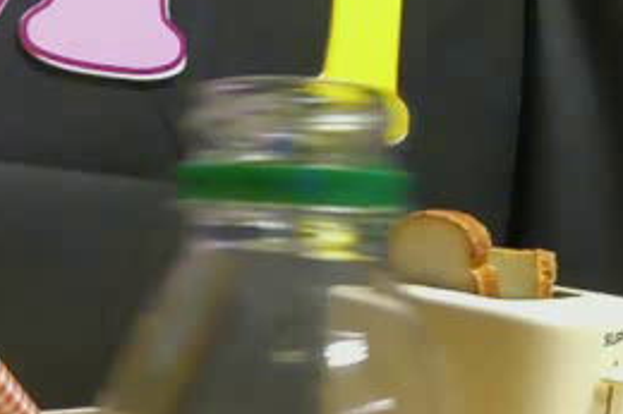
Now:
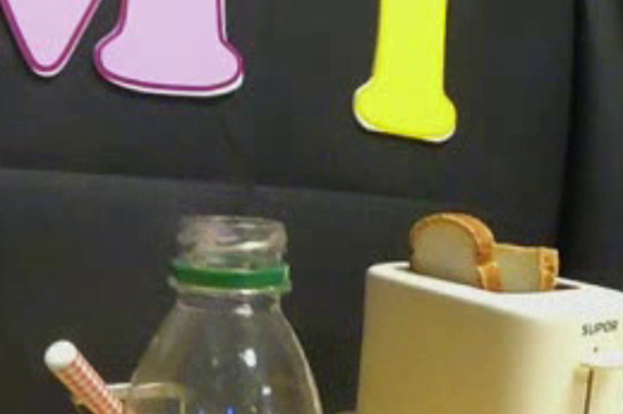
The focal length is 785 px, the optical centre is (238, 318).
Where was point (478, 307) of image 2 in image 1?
[483, 315]
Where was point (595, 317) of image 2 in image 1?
[614, 325]
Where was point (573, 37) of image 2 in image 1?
[525, 42]
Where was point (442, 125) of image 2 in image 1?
[394, 127]
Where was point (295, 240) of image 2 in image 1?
hidden
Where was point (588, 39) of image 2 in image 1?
[540, 45]
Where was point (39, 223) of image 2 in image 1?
out of view
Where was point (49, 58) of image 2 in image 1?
out of view
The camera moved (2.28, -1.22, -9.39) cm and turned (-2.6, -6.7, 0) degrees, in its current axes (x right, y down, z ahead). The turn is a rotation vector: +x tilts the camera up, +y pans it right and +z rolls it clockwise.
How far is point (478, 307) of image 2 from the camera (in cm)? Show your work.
In image 1: (483, 315)
Lens distortion: too large to triangulate
Depth ≈ 47.8 cm
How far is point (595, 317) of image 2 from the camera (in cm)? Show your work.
In image 1: (614, 325)
Lens distortion: too large to triangulate
Depth ≈ 45.4 cm
